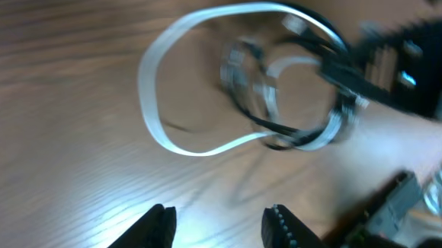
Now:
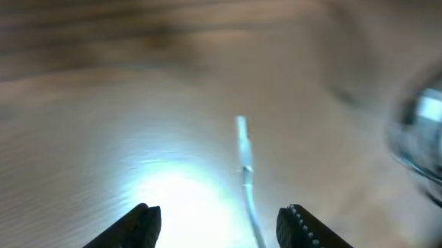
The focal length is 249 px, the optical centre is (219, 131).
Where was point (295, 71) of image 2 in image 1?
[159, 77]
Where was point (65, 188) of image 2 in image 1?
out of view
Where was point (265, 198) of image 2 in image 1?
[154, 172]
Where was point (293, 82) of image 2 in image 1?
[159, 84]
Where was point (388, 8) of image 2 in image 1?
[222, 31]
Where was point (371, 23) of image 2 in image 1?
[212, 42]
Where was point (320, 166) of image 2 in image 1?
[197, 144]
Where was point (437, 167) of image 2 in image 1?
[302, 139]
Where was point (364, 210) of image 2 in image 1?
[246, 177]
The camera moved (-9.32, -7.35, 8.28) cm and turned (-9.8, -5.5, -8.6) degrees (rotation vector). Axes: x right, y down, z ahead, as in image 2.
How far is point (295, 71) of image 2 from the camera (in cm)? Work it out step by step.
Match in image 1: (159, 77)
Lens distortion: small
With the camera's turn undone = (159, 77) rotated by (9.8, 5.5, 8.6) degrees = (193, 25)
Shift in x = 193 - 295 = -102 px
Pixels from centre = 193 - 219 = -26 px
Depth = (focal length × move right - pixels from centre × move ahead) / shift = (249 × (-9.32) - (-26) × 8.28) / (-102) = (-2320.68 - (-215.28)) / (-102) = -2105.4 / (-102) = 20.6 cm
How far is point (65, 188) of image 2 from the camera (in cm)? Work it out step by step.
Match in image 1: out of view, so can't triangulate
Depth by eye ≈ 17.0 cm
